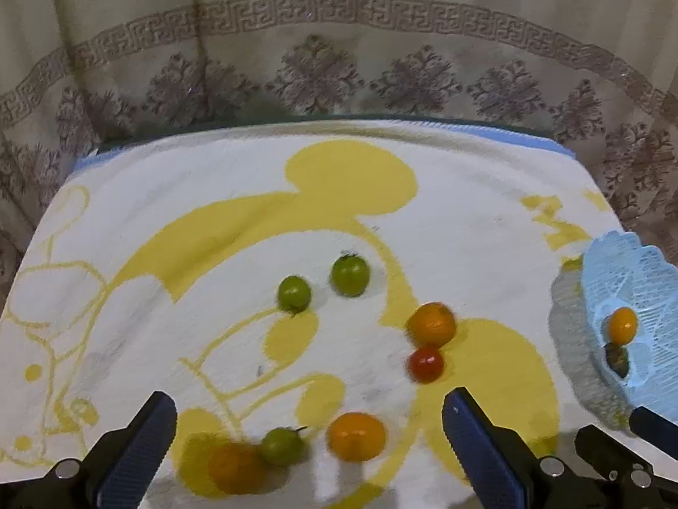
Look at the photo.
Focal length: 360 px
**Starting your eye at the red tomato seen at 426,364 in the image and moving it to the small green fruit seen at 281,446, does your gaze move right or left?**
left

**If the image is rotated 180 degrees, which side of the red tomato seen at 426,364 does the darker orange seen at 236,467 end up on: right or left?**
right

